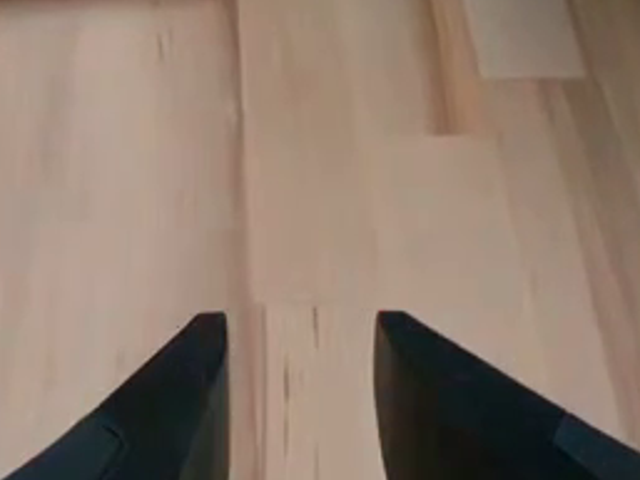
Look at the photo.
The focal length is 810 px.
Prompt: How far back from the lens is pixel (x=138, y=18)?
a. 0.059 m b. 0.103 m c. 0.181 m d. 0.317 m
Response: d. 0.317 m

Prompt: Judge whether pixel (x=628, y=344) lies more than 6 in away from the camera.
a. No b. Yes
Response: b. Yes

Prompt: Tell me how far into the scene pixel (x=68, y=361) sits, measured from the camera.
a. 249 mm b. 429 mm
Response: a. 249 mm

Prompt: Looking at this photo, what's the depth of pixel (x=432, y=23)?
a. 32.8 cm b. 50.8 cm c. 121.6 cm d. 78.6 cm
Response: a. 32.8 cm

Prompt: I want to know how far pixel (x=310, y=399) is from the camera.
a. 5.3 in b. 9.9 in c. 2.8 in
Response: b. 9.9 in

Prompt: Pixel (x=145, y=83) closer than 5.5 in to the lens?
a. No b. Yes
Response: a. No

